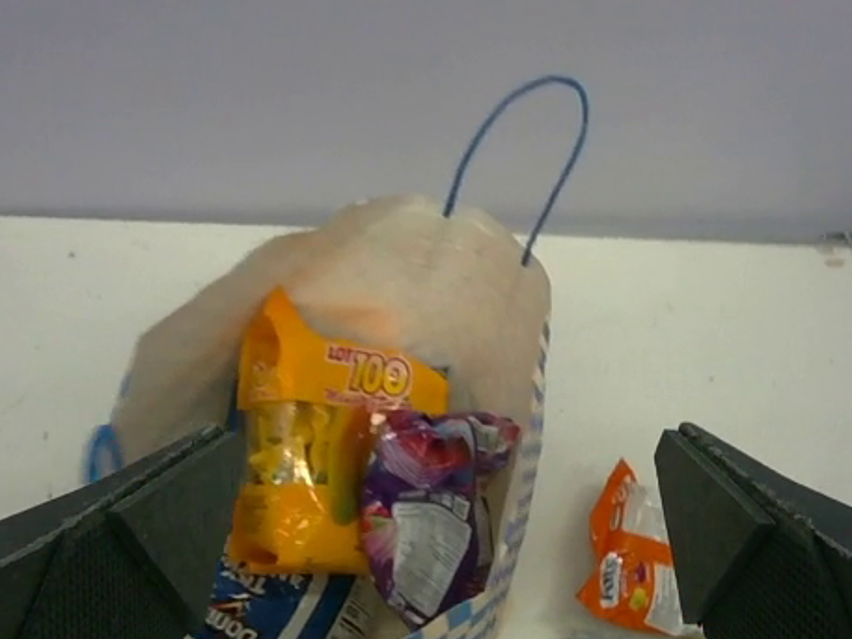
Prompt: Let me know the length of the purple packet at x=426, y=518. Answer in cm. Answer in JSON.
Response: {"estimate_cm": 12}

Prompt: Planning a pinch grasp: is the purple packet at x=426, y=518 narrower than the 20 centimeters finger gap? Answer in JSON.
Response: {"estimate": true}

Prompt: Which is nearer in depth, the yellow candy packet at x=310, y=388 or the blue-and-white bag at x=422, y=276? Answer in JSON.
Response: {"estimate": "yellow candy packet"}

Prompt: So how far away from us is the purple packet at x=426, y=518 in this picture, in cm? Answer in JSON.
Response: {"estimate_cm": 43}

